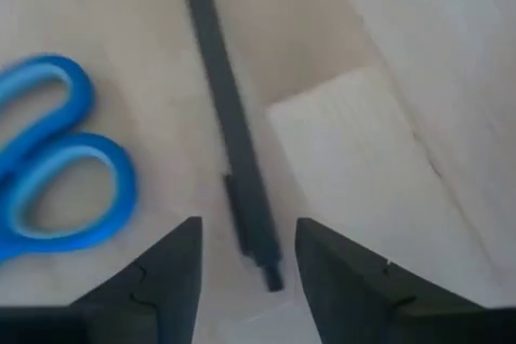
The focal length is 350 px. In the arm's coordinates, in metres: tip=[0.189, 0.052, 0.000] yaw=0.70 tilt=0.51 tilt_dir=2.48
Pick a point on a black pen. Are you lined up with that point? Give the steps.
Black pen: at (227, 121)
Spot straight below the gripper: (260, 233)
Gap right in the image: about -0.013 m
Gap up in the image: about 0.044 m
Image right, in the arm's axes = (cos(yaw), sin(yaw)) = (cos(0.70), sin(0.70)) = (0.765, 0.644)
Image up, in the arm's axes = (-sin(yaw), cos(yaw)) = (-0.644, 0.765)
Move = gap right * image right + gap up * image up = -0.013 * (0.765, 0.644) + 0.044 * (-0.644, 0.765) = (-0.038, 0.025) m
Goal = tip + move = (0.189, 0.052) + (-0.038, 0.025) = (0.151, 0.077) m
Distance to move = sqrt((-0.038)^2 + 0.025^2) = 0.045 m
Lined up (within 0.02 m)? 0.045 >= 0.02, so no
